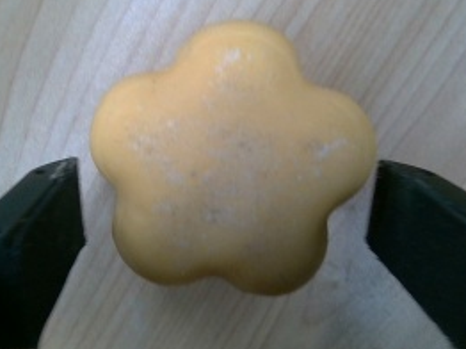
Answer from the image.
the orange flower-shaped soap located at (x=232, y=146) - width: 5.6 centimetres
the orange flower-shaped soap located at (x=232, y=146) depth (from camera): 7.7 centimetres
